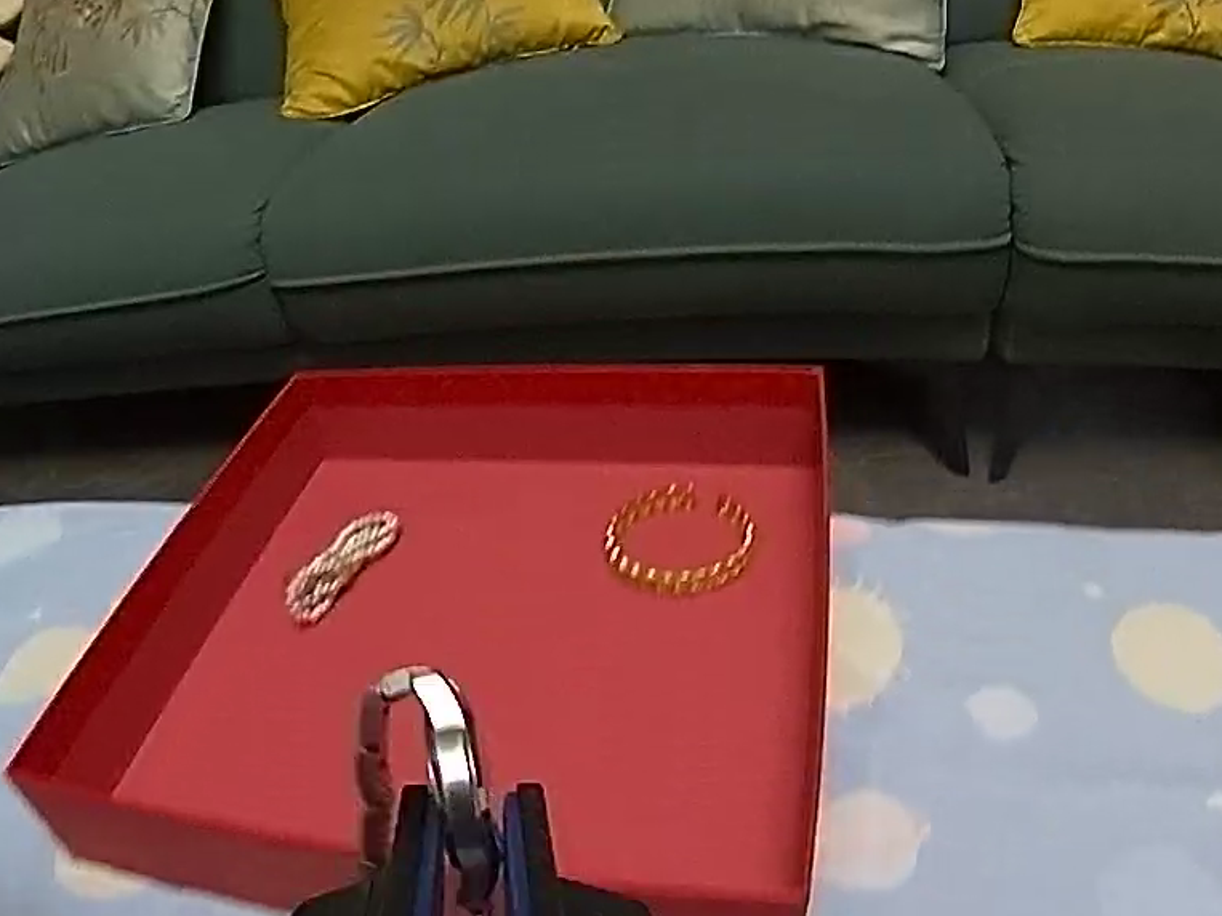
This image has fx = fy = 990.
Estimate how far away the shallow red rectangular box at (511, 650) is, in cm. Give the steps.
True size: about 25.2 cm
Opposite edges: (110, 615), (823, 678)
Apparent size = sqrt((823 - 110)^2 + (678 - 615)^2) = 716 px
Distance = focal length * true size / apparent size = 990 * 25.2 / 716 = 34.8 cm
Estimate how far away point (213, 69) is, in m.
1.286
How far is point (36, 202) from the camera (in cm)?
107.5
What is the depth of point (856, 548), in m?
0.358
